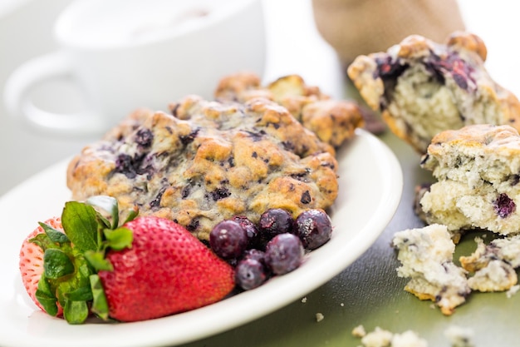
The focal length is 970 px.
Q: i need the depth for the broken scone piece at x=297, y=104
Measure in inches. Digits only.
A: 14.8
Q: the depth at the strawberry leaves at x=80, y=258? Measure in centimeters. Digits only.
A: 29.5
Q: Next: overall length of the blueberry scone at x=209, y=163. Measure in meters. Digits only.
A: 0.092
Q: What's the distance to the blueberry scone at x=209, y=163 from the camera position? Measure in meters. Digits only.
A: 0.328
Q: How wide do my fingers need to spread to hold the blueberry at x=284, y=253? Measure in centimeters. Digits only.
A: 1.3
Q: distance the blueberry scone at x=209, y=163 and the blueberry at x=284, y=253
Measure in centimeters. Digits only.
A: 5.0
